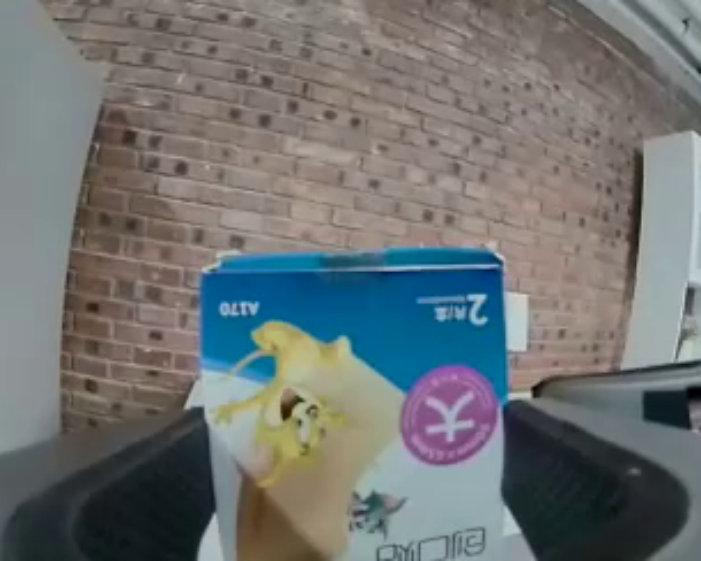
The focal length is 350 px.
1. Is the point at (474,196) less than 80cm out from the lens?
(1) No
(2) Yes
1
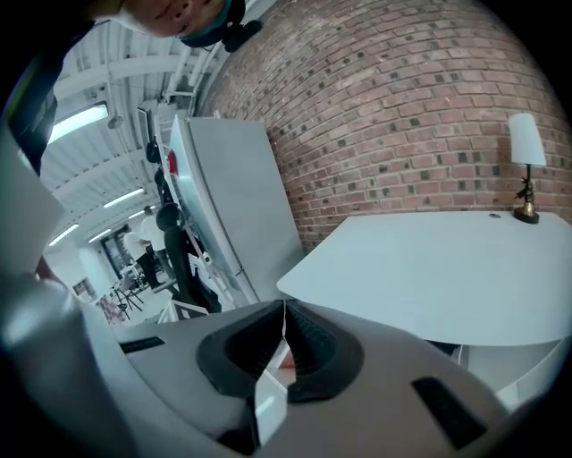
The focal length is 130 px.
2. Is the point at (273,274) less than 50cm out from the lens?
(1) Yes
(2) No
2
